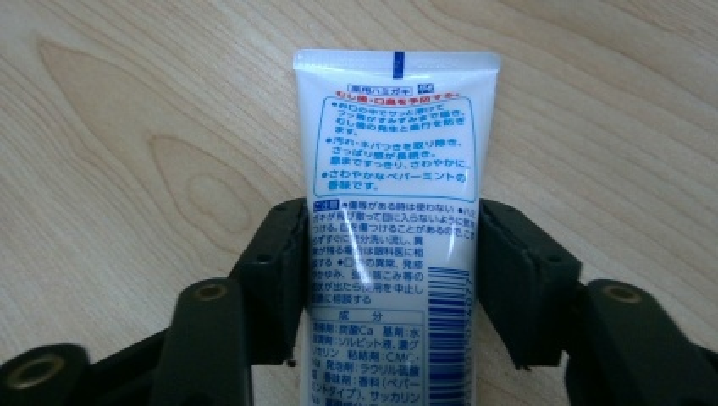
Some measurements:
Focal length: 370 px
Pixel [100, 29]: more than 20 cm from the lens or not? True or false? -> False.
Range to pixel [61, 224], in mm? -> 120
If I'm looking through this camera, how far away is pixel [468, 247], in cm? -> 7.8
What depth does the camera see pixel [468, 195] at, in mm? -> 80
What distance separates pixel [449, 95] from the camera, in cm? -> 9.0
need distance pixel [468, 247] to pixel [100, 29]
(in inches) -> 5.6
